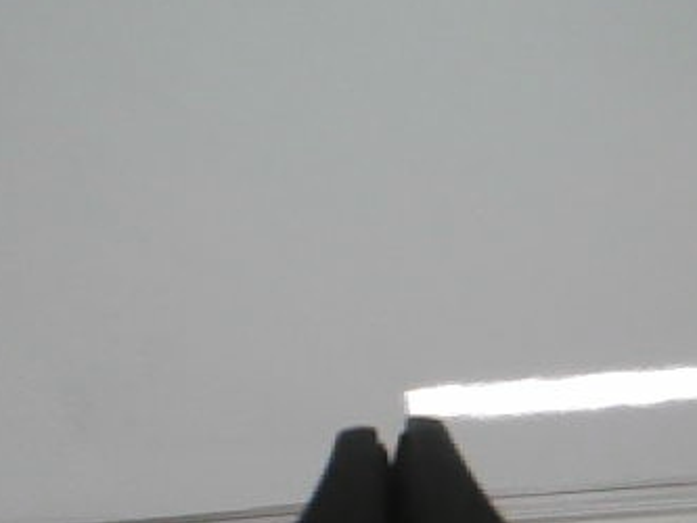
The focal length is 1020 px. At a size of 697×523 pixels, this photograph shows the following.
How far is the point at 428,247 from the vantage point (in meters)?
0.33

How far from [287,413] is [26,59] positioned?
0.513 ft

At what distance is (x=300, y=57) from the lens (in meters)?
0.35

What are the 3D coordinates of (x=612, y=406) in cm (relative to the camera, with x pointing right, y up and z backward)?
(8.2, -4.5, -31.6)

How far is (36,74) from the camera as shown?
0.36m

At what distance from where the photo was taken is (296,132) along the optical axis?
1.132ft

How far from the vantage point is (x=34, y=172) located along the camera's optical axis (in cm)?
36.0

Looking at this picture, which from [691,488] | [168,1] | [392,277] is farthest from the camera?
[168,1]

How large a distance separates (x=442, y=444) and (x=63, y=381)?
10.30 inches

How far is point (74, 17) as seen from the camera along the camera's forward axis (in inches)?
14.41

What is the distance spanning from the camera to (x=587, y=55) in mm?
330

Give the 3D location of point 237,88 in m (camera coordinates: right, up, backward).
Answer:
(-0.038, 0.059, -0.351)

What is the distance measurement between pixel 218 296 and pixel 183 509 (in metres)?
0.07

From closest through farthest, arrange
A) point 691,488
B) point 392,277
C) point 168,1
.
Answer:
1. point 691,488
2. point 392,277
3. point 168,1

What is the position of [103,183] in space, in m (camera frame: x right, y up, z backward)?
(-0.084, 0.027, -0.355)

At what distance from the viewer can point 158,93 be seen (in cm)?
35.6

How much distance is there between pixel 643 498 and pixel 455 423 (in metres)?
0.06

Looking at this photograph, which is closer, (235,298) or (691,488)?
(691,488)

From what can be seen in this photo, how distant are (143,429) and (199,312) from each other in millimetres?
42

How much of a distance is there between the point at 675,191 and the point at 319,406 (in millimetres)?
132

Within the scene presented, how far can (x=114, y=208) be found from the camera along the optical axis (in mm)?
353

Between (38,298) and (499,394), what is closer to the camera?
(499,394)

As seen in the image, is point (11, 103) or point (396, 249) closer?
point (396, 249)
